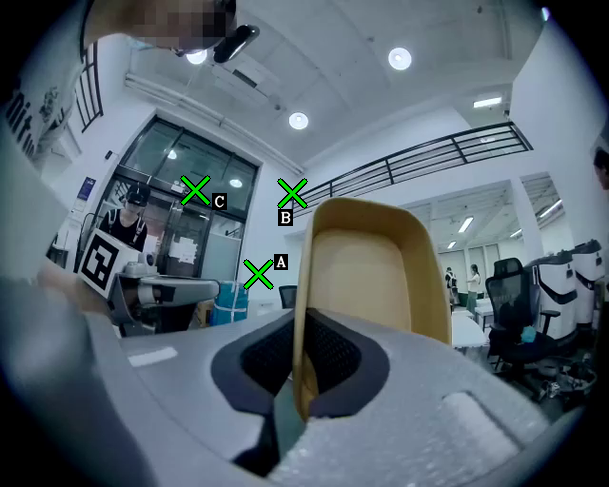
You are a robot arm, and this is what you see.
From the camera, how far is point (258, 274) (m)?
Depth: 3.53 m.
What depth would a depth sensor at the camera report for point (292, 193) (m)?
Maybe 4.71 m.
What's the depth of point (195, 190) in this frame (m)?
It's about 2.90 m away.
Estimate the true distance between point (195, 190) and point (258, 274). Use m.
Around 2.61 m, point to point.
